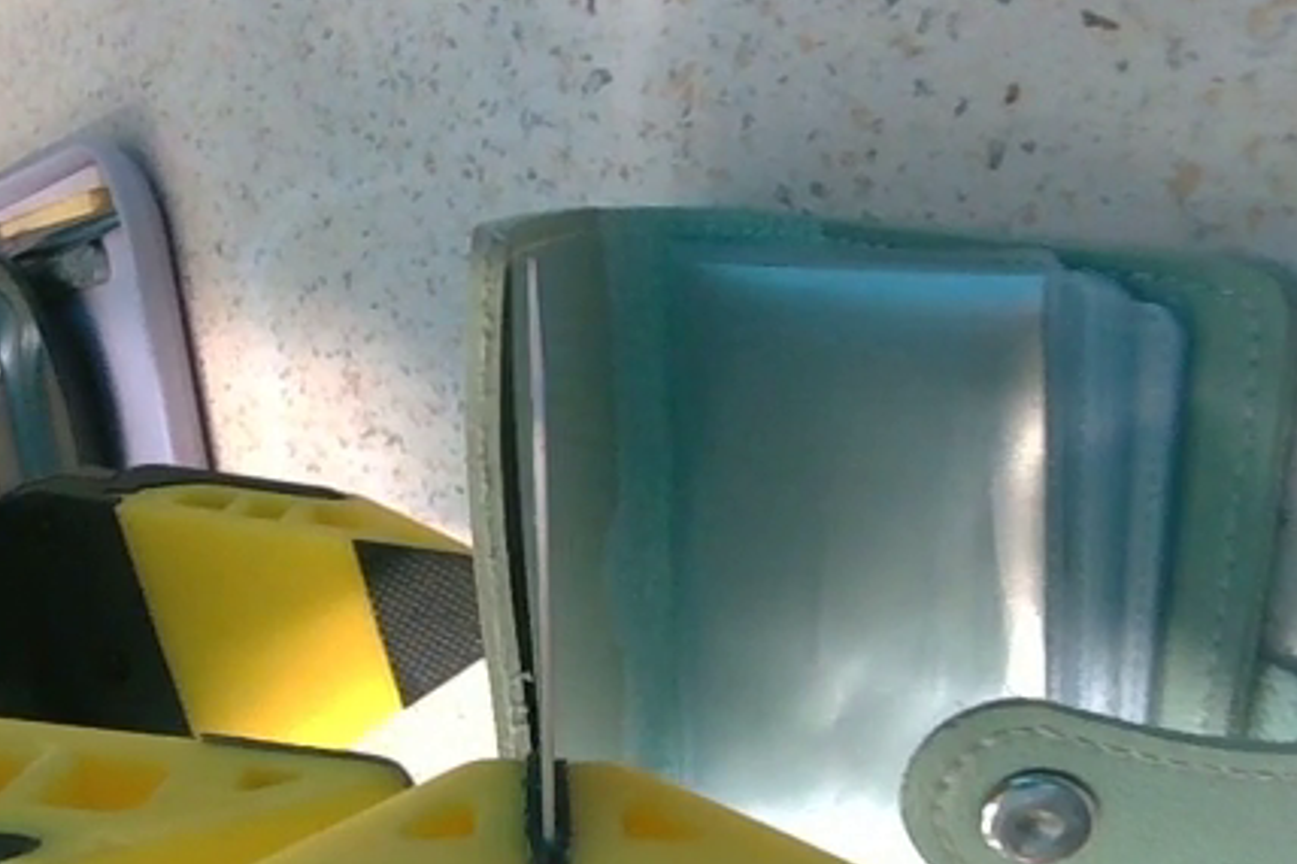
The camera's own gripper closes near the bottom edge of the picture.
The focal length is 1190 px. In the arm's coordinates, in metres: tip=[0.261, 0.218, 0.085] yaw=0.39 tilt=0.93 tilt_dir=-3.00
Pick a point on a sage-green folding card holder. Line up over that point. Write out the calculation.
Sage-green folding card holder: at (1210, 798)
Going straight down, the gripper lands at: (1035, 593)
Error right in the image ~ 0.024 m
Error up in the image ~ -0.011 m
Image right, in the arm's axes = (cos(yaw), sin(yaw)) = (cos(0.39), sin(0.39)) = (0.925, 0.380)
Image up, in the arm's axes = (-sin(yaw), cos(yaw)) = (-0.380, 0.925)
Move = error right * image right + error up * image up = 0.024 * (0.925, 0.380) + (-0.011) * (-0.380, 0.925) = (0.026, -0.001) m
Target = tip + move = (0.261, 0.218) + (0.026, -0.001) = (0.287, 0.217) m
Length of the move = sqrt(0.026**2 + (-0.001)**2) = 0.026 m
Lined up already (within 0.02 m)? 0.026 >= 0.02, so no
